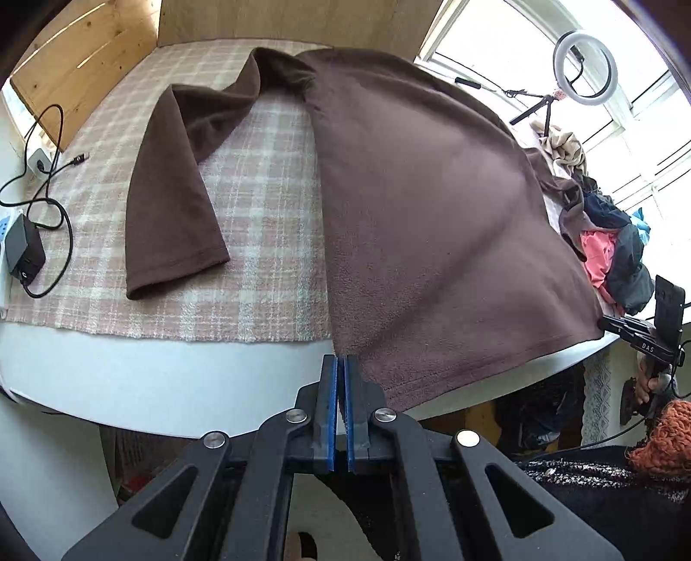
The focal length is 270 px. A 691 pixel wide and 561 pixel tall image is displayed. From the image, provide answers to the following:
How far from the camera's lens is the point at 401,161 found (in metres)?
0.220

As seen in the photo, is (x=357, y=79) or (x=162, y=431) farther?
(x=357, y=79)

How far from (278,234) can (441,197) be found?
148 millimetres

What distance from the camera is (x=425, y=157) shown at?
233mm

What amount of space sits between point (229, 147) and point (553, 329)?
34.2 centimetres

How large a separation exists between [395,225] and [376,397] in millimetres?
136

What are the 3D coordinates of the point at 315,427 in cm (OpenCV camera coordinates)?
(-0.8, 4.3, 7.5)

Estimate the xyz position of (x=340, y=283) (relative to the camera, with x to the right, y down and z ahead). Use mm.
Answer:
(-1, -3, 161)

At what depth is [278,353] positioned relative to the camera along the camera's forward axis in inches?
6.39

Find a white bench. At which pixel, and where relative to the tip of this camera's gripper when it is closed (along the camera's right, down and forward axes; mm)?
(130, 380), offset (-140, 26, -4)

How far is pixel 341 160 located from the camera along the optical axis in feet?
0.658

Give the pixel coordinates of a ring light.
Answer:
(585, 67)

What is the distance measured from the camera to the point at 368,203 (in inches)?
7.58

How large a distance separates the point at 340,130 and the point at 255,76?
0.385 ft

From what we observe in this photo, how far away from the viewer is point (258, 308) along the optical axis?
0.167 m

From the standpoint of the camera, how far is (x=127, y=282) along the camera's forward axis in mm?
140

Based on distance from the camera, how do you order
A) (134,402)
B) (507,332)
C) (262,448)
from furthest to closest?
(507,332), (134,402), (262,448)

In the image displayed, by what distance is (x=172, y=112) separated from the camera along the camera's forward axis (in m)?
0.157

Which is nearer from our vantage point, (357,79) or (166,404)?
(166,404)
